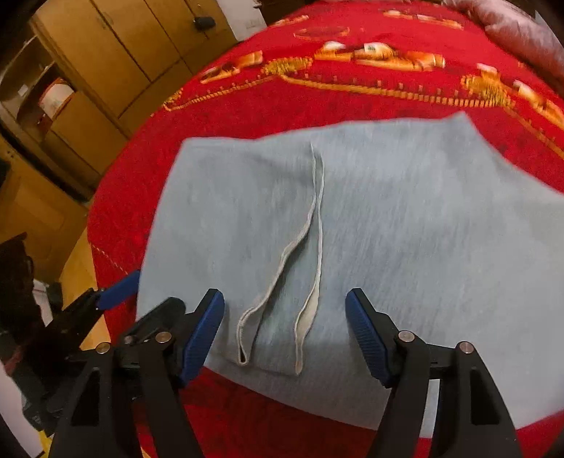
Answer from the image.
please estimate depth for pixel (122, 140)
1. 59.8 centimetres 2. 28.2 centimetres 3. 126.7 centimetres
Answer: 3
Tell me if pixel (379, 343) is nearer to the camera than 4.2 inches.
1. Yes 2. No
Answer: 1
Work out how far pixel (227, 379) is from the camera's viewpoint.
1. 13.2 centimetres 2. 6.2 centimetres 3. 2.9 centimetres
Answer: 1
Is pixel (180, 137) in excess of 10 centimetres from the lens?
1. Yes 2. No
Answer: 1
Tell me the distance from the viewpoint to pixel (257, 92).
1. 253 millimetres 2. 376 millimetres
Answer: 1
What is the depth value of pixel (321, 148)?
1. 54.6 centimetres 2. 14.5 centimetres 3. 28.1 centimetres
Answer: 2
